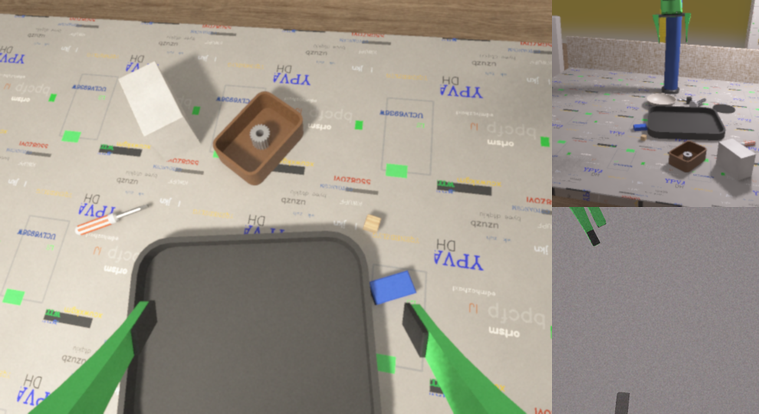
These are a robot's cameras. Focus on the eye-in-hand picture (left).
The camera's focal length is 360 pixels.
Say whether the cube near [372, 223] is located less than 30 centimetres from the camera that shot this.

No.

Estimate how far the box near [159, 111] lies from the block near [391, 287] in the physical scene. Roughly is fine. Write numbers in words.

Thirty-five centimetres.

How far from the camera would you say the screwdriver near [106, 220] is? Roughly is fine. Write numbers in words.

Forty-seven centimetres.

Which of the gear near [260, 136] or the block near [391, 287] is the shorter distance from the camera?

The block.

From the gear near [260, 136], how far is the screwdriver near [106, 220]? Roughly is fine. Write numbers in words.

Twenty-three centimetres.

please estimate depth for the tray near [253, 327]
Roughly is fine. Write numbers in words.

Forty-three centimetres.

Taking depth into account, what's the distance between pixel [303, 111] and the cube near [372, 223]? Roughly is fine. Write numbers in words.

Nineteen centimetres.

